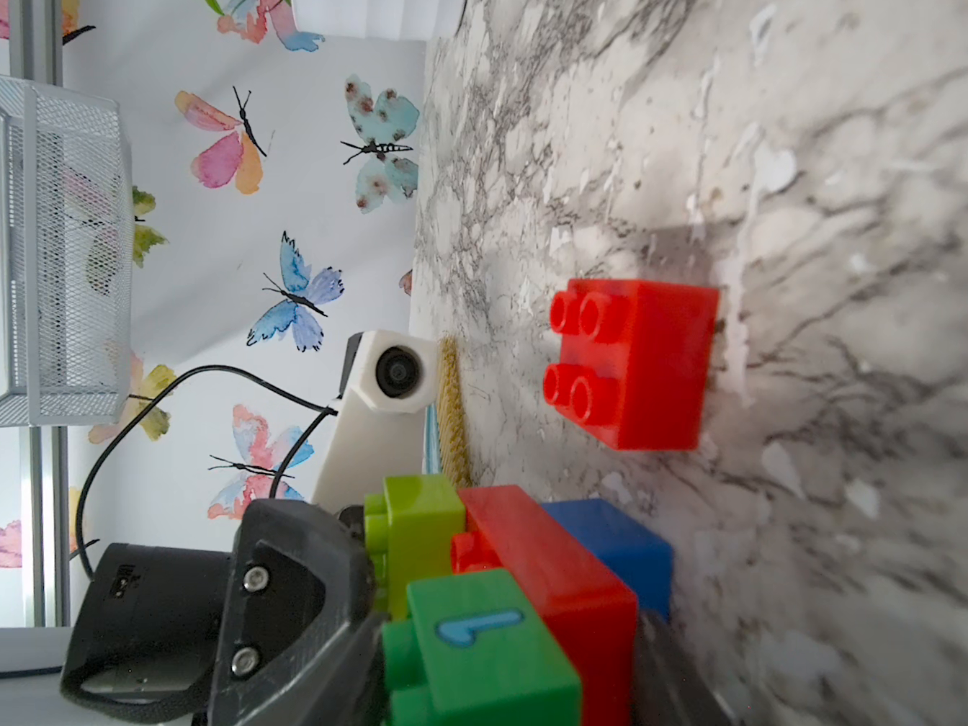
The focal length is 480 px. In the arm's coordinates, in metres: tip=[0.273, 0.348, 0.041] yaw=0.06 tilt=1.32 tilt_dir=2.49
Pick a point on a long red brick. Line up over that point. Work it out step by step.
Long red brick: pixel (552, 605)
Where the gripper would land: (642, 630)
Error right in the picture ≈ 0.018 m (measured in the arm's xy plane; from this camera angle, the point appears left of the landing spot)
Error up in the picture ≈ 0.010 m
Picture right, in the arm's axes = (cos(yaw), sin(yaw)) = (cos(0.06), sin(0.06)) = (0.998, 0.060)
Picture up, in the arm's axes = (-sin(yaw), cos(yaw)) = (-0.060, 0.998)
Move = error right × picture right + error up × picture up = 0.018 × (0.998, 0.060) + 0.010 × (-0.060, 0.998) = (0.017, 0.011) m
Goal = tip + move = (0.273, 0.348) + (0.017, 0.011) = (0.290, 0.359) m
Distance to move = √(0.017² + 0.011²) = 0.02025 m
Lined up before the move (within 0.02 m)? 0.02025 ≥ 0.02, so no
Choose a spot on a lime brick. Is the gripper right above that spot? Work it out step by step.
Lime brick: pixel (423, 529)
Where the gripper would land: (642, 630)
Error right in the picture ≈ -0.026 m
Error up in the picture ≈ 0.019 m
Picture right, in the arm's axes = (cos(yaw), sin(yaw)) = (cos(0.06), sin(0.06)) = (0.998, 0.060)
Picture up, in the arm's axes = (-sin(yaw), cos(yaw)) = (-0.060, 0.998)
Move = error right × picture right + error up × picture up = -0.026 × (0.998, 0.060) + 0.019 × (-0.060, 0.998) = (-0.027, 0.017) m
Goal = tip + move = (0.273, 0.348) + (-0.027, 0.017) = (0.246, 0.365) m
Distance to move = √((-0.027)² + 0.017²) = 0.032 m
Lined up (within 0.02 m)? 0.032 ≥ 0.02, so no
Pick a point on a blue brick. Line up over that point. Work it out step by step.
Blue brick: pixel (617, 547)
Where the gripper would land: (642, 630)
Error right in the picture ≈ 0.001 m
Error up in the picture ≈ 0.016 m
Picture right, in the arm's axes = (cos(yaw), sin(yaw)) = (cos(0.06), sin(0.06)) = (0.998, 0.060)
Picture up, in the arm's axes = (-sin(yaw), cos(yaw)) = (-0.060, 0.998)
Move = error right × picture right + error up × picture up = 0.001 × (0.998, 0.060) + 0.016 × (-0.060, 0.998) = (0.000, 0.016) m
Goal = tip + move = (0.273, 0.348) + (0.000, 0.016) = (0.273, 0.364) m
Distance to move = √(0.000² + 0.016²) = 0.016 m
Lined up before the move (within 0.02 m)? 0.016 < 0.02, so yes
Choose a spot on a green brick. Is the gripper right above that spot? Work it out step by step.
Green brick: pixel (479, 693)
Where the gripper would land: (642, 630)
Error right in the picture ≈ 0.031 m (measured in the arm's xy plane; from this camera angle, the point appears left of the landing spot)
Error up in the picture ≈ 0.004 m
Picture right, in the arm's axes = (cos(yaw), sin(yaw)) = (cos(0.06), sin(0.06)) = (0.998, 0.060)
Picture up, in the arm's axes = (-sin(yaw), cos(yaw)) = (-0.060, 0.998)
Move = error right × picture right + error up × picture up = 0.031 × (0.998, 0.060) + 0.004 × (-0.060, 0.998) = (0.031, 0.006) m
Goal = tip + move = (0.273, 0.348) + (0.031, 0.006) = (0.304, 0.354) m
Distance to move = √(0.031² + 0.006²) = 0.032 m
Lined up (within 0.02 m)? 0.032 ≥ 0.02, so no
